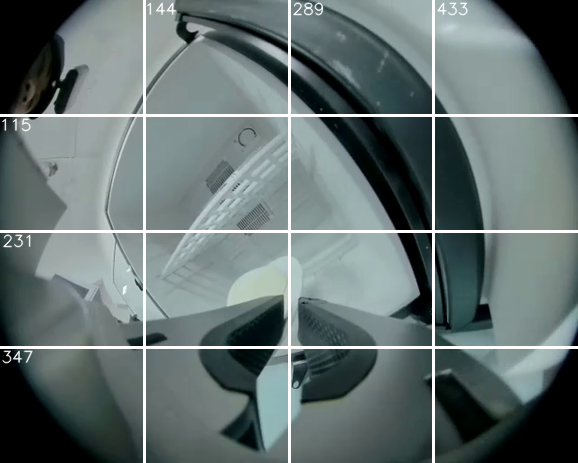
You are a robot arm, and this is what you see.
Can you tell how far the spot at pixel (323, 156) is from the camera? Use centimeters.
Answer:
Around 10.9 cm
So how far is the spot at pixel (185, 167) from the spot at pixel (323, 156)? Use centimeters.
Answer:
Around 32.7 cm
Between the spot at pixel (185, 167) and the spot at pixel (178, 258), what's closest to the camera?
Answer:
The spot at pixel (178, 258)
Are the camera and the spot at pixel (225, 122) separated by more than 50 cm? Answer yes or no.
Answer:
No
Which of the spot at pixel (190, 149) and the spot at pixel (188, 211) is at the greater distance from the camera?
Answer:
The spot at pixel (188, 211)
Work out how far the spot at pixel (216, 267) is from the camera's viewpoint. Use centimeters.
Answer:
Around 34.6 cm
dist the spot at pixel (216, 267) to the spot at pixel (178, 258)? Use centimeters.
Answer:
Around 15.4 cm
